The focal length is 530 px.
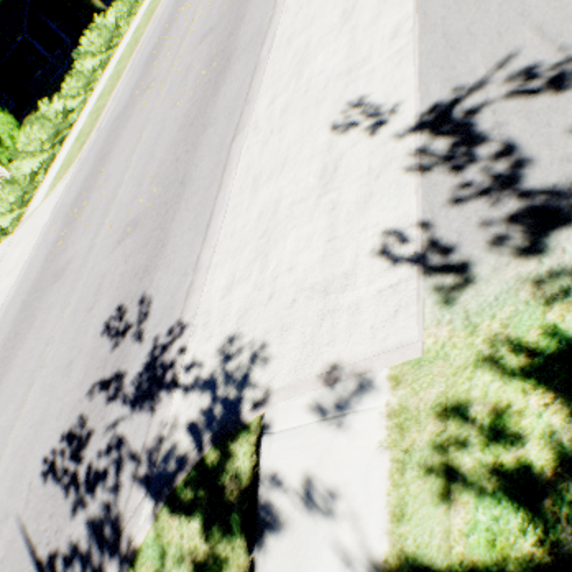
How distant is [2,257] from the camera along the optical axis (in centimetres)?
1847

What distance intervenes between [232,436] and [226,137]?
266 inches

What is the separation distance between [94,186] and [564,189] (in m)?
13.3

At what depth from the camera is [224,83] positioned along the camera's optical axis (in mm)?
12361

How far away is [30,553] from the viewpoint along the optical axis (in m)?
6.53

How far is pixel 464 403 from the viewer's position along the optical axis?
13.2 ft

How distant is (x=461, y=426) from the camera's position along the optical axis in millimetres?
3926

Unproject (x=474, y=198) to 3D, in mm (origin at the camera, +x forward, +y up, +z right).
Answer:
(5232, 806, 1760)

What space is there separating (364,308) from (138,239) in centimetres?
647

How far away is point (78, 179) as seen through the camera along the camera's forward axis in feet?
55.9

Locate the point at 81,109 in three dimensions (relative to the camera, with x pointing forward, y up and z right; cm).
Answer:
(2435, 801, -949)

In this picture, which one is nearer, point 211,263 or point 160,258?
point 211,263

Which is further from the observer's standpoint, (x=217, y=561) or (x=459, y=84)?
(x=459, y=84)

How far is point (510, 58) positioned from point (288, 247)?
314 cm

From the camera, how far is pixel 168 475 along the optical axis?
18.6 feet

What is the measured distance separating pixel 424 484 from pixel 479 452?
438 millimetres

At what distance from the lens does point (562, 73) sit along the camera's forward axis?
547cm

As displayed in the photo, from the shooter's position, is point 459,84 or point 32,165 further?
point 32,165

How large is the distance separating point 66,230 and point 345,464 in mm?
12473

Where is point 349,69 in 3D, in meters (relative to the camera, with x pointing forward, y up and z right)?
(8.46, 3.25, 0.92)

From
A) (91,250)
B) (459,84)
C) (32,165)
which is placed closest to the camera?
(459,84)

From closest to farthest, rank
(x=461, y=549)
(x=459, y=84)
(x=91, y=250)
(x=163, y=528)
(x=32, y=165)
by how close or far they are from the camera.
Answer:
1. (x=461, y=549)
2. (x=163, y=528)
3. (x=459, y=84)
4. (x=91, y=250)
5. (x=32, y=165)

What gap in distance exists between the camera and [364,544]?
12.2ft
